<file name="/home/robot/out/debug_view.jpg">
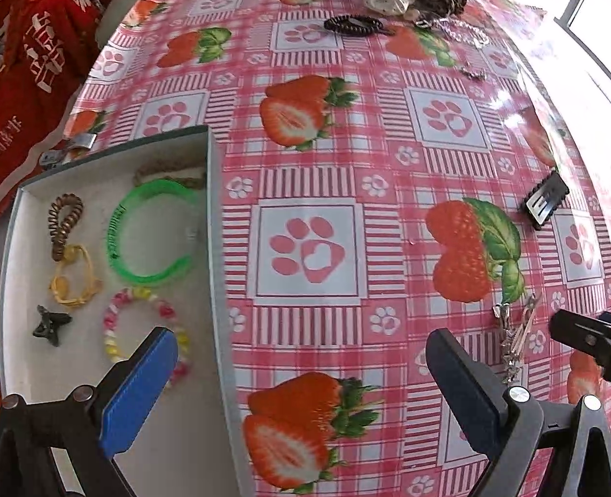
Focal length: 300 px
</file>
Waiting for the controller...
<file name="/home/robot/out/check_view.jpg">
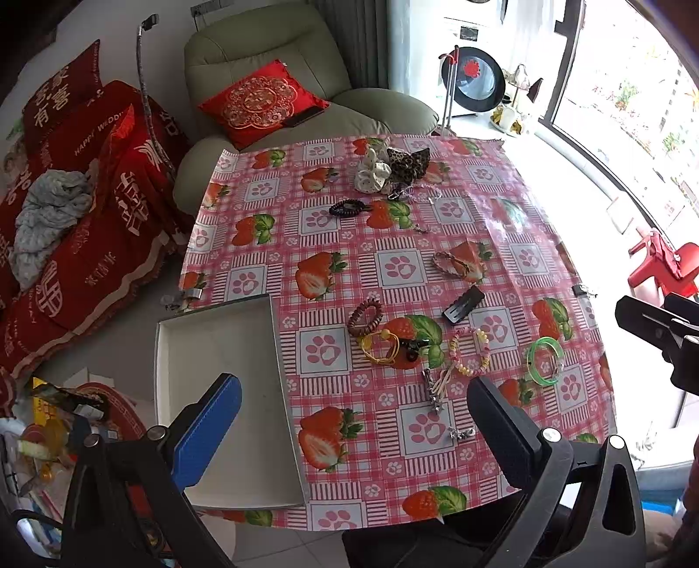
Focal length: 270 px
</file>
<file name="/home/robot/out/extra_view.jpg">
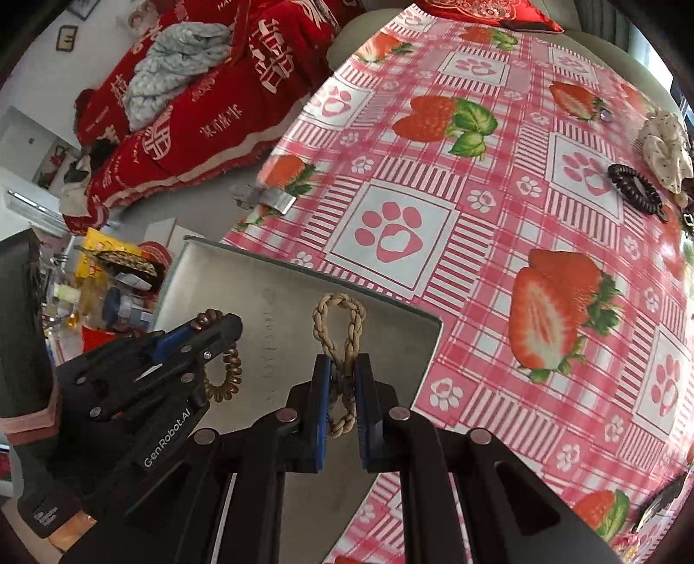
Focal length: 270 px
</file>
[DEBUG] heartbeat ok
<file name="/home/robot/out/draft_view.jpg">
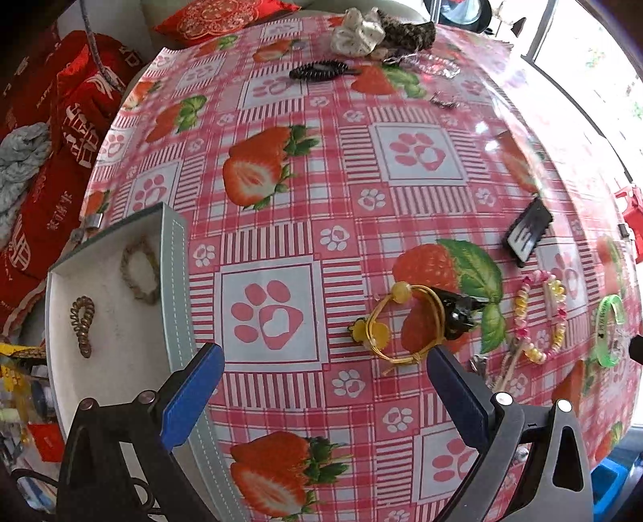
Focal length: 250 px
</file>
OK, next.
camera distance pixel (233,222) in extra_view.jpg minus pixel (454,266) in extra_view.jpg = 87 cm.
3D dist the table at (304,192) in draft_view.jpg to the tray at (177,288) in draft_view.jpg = 11 cm.
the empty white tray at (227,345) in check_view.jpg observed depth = 37 cm.
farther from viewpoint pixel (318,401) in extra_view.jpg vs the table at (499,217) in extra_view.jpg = The table at (499,217) in extra_view.jpg.
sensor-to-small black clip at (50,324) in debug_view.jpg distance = 16 cm.
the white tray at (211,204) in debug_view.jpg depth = 17 cm.
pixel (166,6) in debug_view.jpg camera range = 31 cm.
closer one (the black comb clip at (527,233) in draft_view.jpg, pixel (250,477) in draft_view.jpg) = Pixel (250,477) in draft_view.jpg.
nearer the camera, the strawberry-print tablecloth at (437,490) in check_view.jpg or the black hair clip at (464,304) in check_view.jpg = The strawberry-print tablecloth.
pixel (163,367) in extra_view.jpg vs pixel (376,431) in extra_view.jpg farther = Pixel (163,367) in extra_view.jpg.
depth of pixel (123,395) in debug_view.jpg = 7 cm.
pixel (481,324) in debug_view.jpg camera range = 18 cm.
